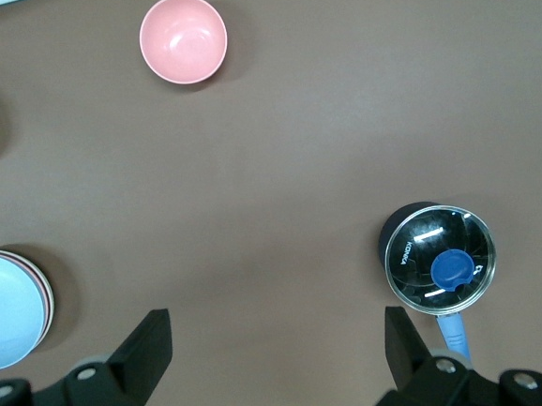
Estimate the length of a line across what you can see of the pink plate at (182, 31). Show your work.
Physical size ≈ 13.3 cm
Edges: (140, 39), (226, 39)
Apparent size = 226 - 140 = 86 px
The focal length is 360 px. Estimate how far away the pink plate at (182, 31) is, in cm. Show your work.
Depth = focal length · physical size / apparent size = 360 · 13.3 / 86 = 55.7 cm
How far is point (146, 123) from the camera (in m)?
0.621
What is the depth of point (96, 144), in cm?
62.4
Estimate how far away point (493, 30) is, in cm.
60.5
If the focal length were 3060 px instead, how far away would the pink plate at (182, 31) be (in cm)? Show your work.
Depth = focal length · physical size / apparent size = 3060 · 13.3 / 86 = 473.2 cm
